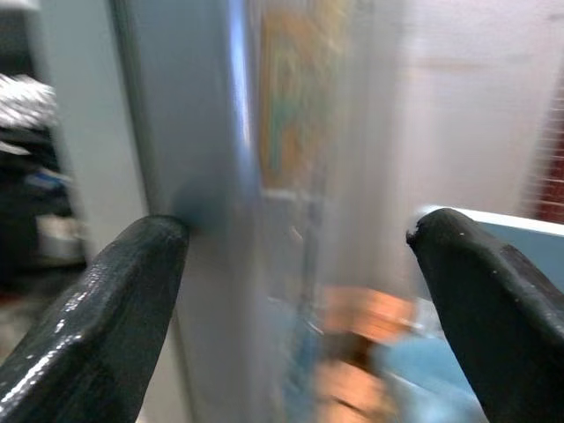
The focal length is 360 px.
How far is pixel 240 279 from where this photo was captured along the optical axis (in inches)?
4.08

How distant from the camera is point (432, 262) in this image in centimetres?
9.2

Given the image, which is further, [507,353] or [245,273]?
[245,273]

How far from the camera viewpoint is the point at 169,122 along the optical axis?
0.092 m

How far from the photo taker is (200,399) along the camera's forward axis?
0.441 feet

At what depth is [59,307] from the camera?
60mm

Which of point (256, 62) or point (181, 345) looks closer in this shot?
point (256, 62)

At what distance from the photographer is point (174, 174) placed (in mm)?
96

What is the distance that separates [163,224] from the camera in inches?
3.35

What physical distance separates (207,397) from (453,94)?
0.890m

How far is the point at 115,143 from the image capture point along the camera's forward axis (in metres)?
0.100

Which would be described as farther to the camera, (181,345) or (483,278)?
(181,345)

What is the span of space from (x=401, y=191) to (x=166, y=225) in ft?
2.971

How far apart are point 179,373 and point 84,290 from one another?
0.082 m

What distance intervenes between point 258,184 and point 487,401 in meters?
0.071

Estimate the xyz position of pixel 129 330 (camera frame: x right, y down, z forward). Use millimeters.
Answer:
(-28, 23, 65)

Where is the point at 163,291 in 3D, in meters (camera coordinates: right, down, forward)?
(-0.027, 0.019, 0.081)

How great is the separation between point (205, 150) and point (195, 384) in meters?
0.091

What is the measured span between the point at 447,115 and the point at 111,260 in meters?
0.923

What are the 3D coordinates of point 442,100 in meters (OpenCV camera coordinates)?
(0.391, -0.262, 0.841)

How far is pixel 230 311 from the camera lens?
4.32 inches
